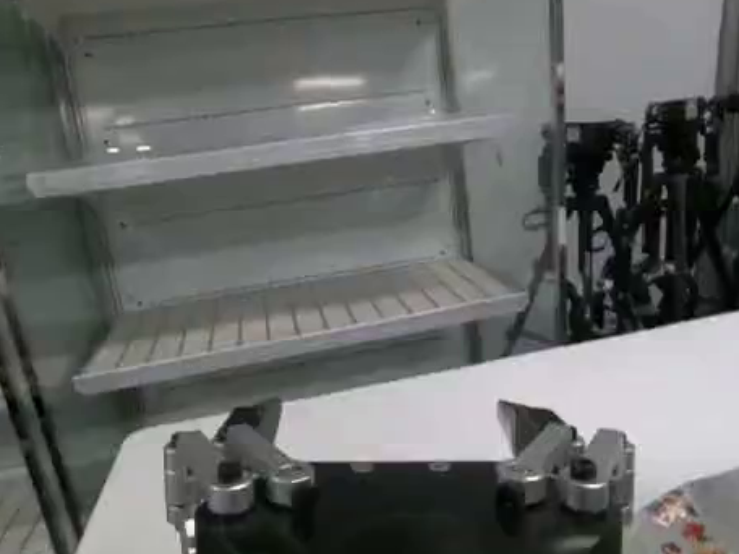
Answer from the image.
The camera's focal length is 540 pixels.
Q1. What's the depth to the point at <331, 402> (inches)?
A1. 26.4 in

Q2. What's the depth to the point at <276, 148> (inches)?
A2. 37.5 in

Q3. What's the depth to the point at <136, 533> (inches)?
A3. 18.8 in

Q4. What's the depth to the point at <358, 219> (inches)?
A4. 54.6 in

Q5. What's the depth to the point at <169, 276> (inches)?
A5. 51.6 in

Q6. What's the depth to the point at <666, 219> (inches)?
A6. 53.0 in

